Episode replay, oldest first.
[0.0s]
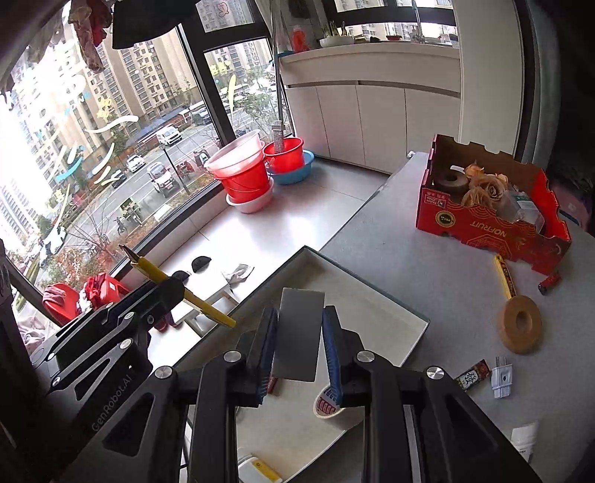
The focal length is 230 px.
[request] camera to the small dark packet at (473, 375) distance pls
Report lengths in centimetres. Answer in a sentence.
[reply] The camera's distance to the small dark packet at (473, 375) comes out to 18.3cm.
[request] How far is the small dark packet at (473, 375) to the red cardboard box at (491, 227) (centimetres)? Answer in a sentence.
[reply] As the crow flies, the small dark packet at (473, 375) to the red cardboard box at (491, 227) is 21.5cm.
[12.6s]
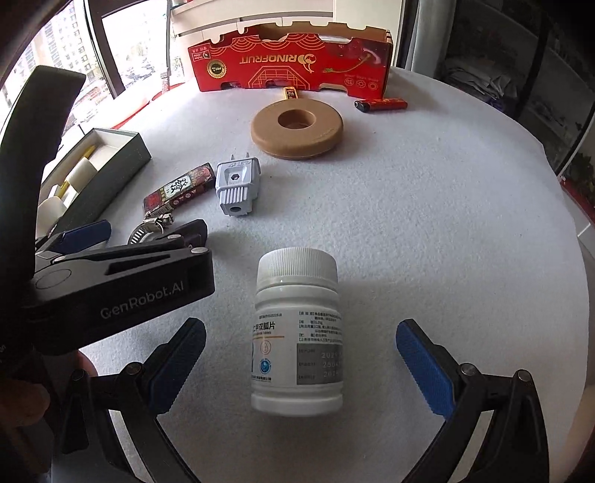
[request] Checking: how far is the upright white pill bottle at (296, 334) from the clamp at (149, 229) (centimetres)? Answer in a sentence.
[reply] A straight line from the upright white pill bottle at (296, 334) to the clamp at (149, 229) would be 13.9cm long.
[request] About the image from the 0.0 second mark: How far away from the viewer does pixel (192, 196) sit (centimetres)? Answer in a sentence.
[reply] Pixel (192, 196) sits 141.9cm from the camera.
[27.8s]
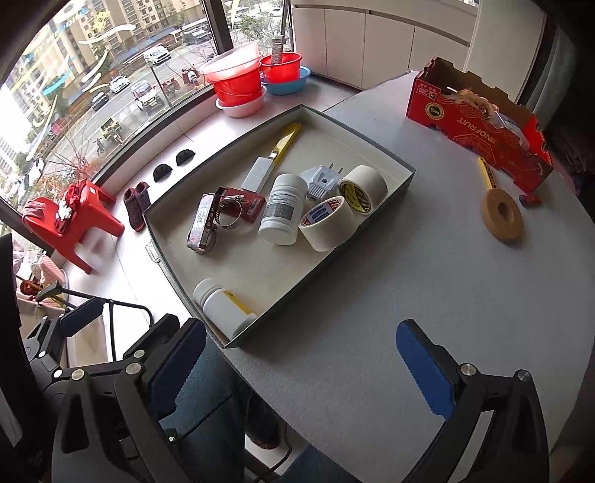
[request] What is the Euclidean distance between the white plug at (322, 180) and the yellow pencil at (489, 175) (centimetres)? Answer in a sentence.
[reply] The distance from the white plug at (322, 180) to the yellow pencil at (489, 175) is 29.3cm.
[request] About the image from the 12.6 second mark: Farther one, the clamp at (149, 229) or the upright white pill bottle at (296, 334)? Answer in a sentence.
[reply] Comparing how far the clamp at (149, 229) and the upright white pill bottle at (296, 334) are from the camera, the farther is the clamp.
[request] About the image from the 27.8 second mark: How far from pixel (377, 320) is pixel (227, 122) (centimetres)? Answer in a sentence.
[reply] Taking depth into account, pixel (227, 122) and pixel (377, 320) are 143.7cm apart.
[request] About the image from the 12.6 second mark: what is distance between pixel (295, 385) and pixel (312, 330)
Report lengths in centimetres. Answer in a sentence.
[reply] The straight-line distance between pixel (295, 385) and pixel (312, 330) is 2.2cm.
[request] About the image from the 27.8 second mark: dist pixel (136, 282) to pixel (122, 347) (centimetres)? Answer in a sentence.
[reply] The straight-line distance between pixel (136, 282) and pixel (122, 347) is 31.3cm.
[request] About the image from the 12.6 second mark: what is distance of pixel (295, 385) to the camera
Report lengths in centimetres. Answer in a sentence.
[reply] The z-distance from the camera to pixel (295, 385) is 7.1cm.
